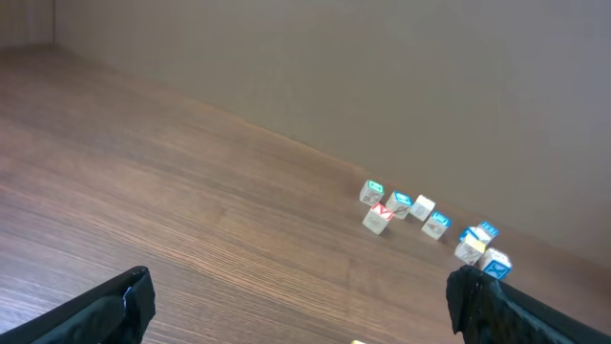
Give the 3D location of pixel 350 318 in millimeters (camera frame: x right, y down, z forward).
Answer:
(43, 145, 308)

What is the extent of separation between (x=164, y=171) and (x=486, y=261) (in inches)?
19.09

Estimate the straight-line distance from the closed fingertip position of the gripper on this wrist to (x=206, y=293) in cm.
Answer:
21.1

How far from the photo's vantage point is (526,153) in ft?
1.93

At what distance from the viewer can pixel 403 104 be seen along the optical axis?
0.57 metres

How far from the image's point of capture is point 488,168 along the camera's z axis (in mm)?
613

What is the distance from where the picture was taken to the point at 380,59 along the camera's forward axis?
53.8cm

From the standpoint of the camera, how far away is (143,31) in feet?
1.85

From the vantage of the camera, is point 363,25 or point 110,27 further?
point 110,27

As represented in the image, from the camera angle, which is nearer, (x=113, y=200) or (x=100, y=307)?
(x=100, y=307)

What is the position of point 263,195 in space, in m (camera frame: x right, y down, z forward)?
(-0.061, 0.031, 0.430)

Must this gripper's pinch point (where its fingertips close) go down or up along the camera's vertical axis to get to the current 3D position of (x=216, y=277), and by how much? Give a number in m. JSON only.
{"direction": "down", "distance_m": 0.064}

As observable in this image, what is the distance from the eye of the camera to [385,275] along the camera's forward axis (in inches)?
15.09

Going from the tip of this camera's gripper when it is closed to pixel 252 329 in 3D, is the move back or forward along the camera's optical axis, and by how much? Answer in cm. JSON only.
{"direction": "forward", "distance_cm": 16.6}

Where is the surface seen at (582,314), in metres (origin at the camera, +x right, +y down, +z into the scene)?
(0.432, 0.222, 0.481)

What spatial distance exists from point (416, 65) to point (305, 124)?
22.8 cm

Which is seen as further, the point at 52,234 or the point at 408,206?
the point at 408,206

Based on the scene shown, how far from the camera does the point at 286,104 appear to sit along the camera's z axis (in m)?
0.60

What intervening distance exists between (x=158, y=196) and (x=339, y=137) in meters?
0.37

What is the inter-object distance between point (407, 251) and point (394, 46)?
1.111 feet

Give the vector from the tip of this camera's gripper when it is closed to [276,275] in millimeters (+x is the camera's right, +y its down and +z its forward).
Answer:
(-31, 72, 224)

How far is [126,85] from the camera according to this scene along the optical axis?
55.4 centimetres

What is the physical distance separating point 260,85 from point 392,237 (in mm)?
362

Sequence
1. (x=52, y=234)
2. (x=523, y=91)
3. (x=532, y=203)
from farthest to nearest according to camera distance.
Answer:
(x=532, y=203)
(x=523, y=91)
(x=52, y=234)

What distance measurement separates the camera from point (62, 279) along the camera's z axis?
0.775 ft

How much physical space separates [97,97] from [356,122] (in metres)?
0.44

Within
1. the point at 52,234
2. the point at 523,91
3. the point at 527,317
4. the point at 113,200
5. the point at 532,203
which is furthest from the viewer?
the point at 532,203
